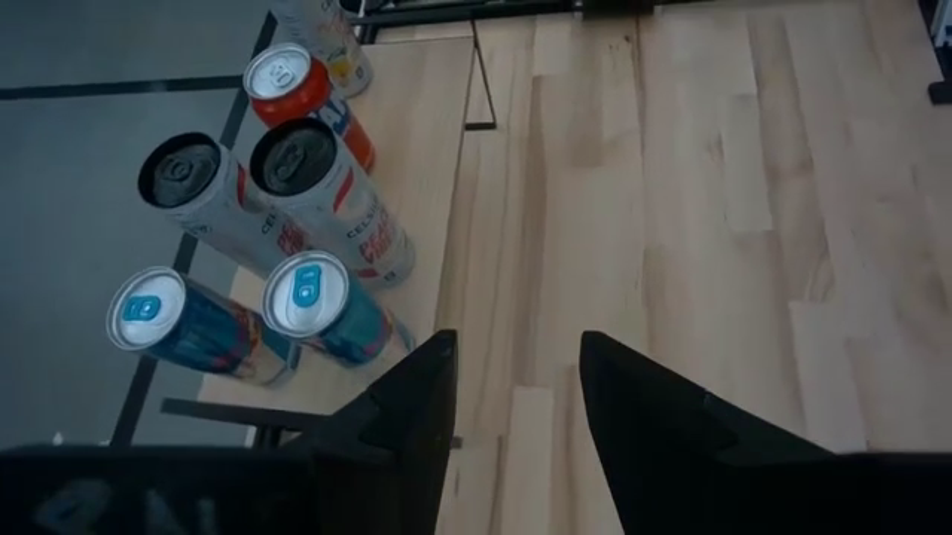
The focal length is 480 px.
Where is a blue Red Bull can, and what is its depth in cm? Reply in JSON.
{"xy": [173, 321], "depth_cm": 27.5}
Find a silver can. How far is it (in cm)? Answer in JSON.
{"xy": [316, 185], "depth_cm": 26.8}
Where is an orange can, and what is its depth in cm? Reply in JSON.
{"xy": [292, 91], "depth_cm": 34.9}
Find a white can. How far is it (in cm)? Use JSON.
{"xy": [325, 43], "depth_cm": 43.7}
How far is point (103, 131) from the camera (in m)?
2.082
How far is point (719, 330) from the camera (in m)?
0.487
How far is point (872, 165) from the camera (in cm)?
52.5
